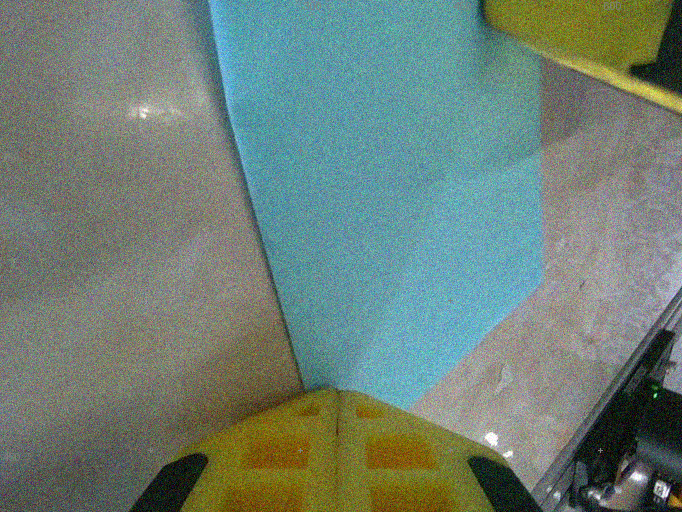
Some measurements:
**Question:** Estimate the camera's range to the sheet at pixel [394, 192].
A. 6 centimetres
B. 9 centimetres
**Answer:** B

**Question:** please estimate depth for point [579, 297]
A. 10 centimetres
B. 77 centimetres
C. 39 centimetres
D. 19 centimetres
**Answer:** D

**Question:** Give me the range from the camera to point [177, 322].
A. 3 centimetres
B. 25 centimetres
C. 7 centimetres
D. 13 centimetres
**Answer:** C

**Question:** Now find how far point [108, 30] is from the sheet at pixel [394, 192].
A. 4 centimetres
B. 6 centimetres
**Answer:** B

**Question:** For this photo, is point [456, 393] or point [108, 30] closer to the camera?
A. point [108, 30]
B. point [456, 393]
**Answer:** A

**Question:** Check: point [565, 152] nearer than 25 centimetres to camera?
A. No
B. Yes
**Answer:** B

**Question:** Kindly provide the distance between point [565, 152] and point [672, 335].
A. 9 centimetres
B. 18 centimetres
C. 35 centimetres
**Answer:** C

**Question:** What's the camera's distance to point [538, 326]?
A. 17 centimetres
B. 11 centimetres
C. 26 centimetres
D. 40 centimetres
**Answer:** A

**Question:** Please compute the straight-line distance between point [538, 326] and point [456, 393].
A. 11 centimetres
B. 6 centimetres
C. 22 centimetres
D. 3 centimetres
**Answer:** B

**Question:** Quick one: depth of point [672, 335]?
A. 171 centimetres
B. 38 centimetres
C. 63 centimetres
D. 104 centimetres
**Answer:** B

